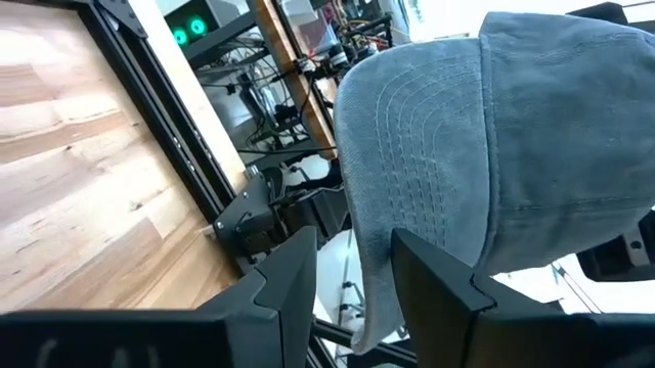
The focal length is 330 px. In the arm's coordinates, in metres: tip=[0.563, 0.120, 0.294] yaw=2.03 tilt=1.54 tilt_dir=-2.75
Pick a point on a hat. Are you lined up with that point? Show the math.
Hat: pixel (481, 143)
Where the gripper would land, going straight down: (360, 244)
Gap right in the image: about -0.001 m
Gap up in the image: about 0.032 m
Image right, in the arm's axes = (cos(yaw), sin(yaw)) = (cos(2.03), sin(2.03)) = (-0.443, 0.896)
Image up, in the arm's axes = (-sin(yaw), cos(yaw)) = (-0.896, -0.443)
Move = gap right * image right + gap up * image up = -0.001 * (-0.443, 0.896) + 0.032 * (-0.896, -0.443) = (-0.028, -0.015) m
Target = tip + move = (0.563, 0.120) + (-0.028, -0.015) = (0.535, 0.105) m
Length of the move = sqrt((-0.028)^2 + (-0.015)^2) = 0.032 m
Lined up (within 0.02 m)? 0.032 >= 0.02, so no
